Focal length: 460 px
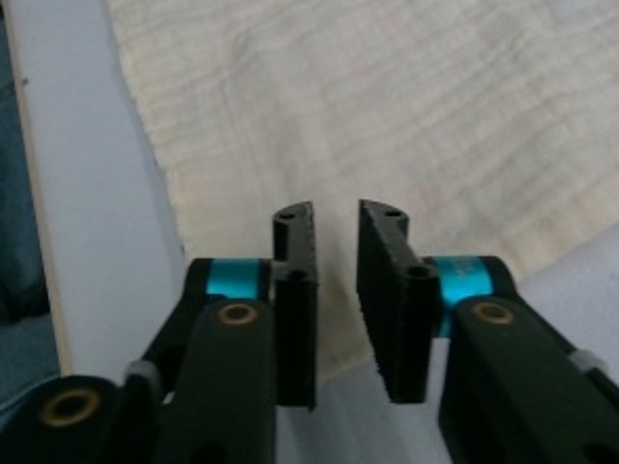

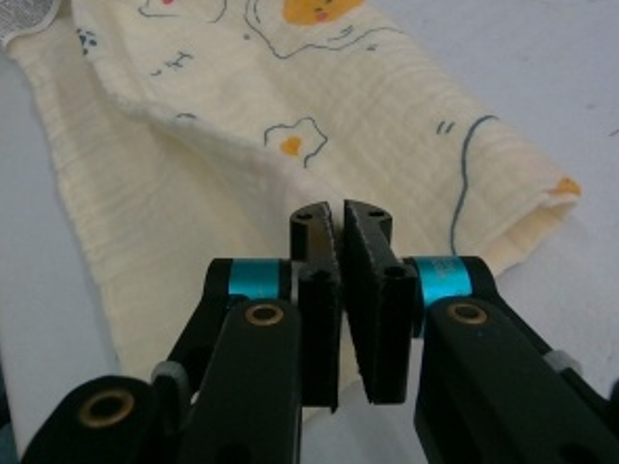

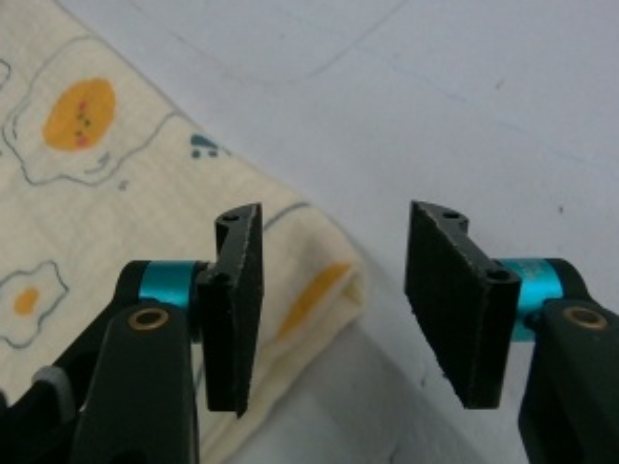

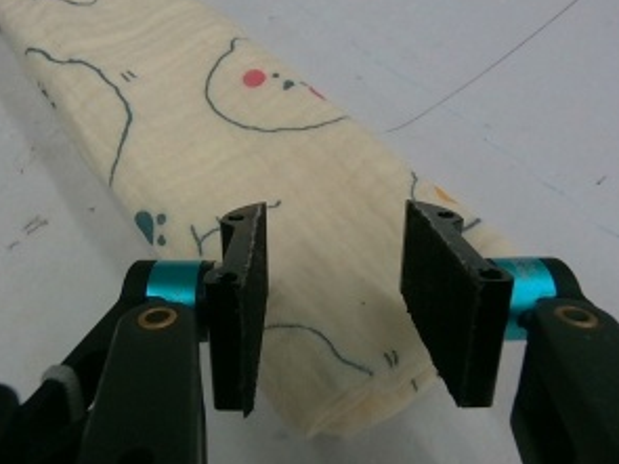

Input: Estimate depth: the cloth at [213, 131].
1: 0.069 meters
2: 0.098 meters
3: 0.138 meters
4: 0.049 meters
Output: 3
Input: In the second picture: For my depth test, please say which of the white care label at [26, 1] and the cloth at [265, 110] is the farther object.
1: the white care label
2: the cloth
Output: 1
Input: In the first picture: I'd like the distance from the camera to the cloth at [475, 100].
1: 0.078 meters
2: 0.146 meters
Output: 2
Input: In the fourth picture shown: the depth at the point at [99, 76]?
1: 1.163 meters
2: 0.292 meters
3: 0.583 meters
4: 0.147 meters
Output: 4
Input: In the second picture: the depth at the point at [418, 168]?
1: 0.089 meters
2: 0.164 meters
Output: 2
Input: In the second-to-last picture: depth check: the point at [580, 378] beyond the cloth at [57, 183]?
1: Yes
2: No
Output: 2
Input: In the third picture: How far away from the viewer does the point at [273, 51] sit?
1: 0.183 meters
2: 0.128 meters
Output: 1
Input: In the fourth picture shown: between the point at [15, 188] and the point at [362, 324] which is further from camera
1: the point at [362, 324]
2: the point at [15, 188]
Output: 2
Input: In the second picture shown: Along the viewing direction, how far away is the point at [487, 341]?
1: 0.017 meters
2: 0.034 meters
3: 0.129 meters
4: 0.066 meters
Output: 4
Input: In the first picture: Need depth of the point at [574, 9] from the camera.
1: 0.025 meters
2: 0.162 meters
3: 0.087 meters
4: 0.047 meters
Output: 2
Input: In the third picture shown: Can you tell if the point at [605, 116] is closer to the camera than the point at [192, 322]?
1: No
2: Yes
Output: 1
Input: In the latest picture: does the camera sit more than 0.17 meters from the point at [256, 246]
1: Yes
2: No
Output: 2
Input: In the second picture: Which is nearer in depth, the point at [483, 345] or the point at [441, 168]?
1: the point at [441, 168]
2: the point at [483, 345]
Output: 2
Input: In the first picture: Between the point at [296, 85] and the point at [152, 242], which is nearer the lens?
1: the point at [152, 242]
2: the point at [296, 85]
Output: 1
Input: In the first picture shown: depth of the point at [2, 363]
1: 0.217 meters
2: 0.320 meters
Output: 1
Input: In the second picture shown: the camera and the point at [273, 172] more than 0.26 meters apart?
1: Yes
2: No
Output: 2
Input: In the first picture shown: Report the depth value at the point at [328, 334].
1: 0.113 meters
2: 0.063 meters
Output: 1
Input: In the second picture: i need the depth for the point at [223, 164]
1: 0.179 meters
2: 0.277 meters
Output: 1
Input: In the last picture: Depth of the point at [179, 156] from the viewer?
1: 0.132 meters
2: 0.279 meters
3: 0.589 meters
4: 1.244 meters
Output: 1
